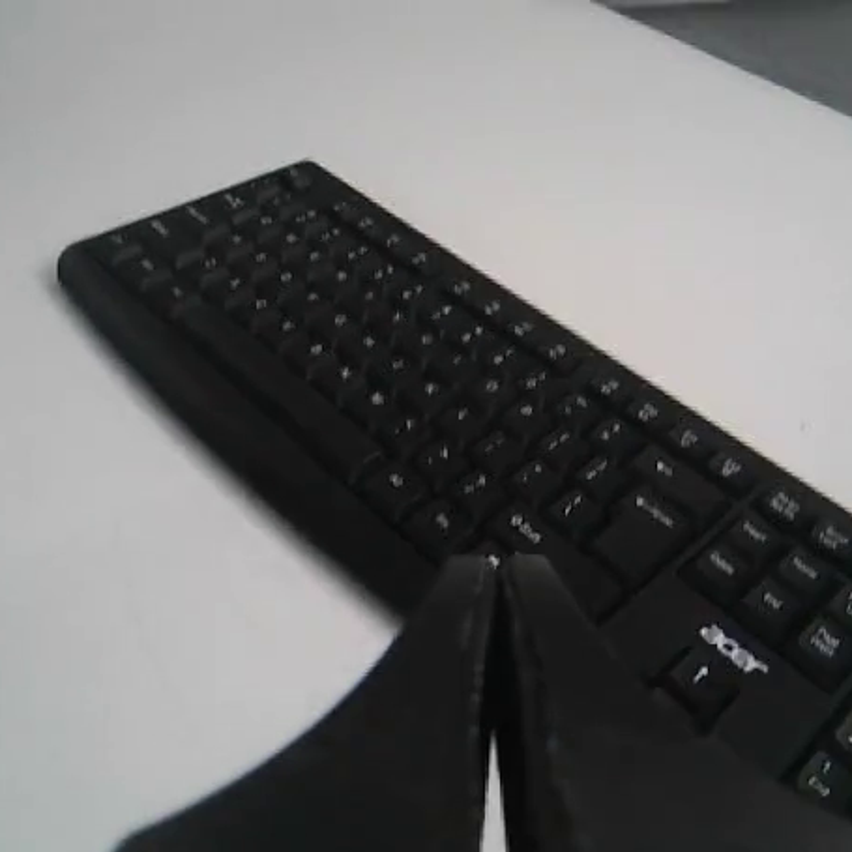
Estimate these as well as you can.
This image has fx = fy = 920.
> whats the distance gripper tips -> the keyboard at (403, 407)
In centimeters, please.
23.7 centimeters.
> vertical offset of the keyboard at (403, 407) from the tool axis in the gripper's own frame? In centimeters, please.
Down 4.7 centimeters.
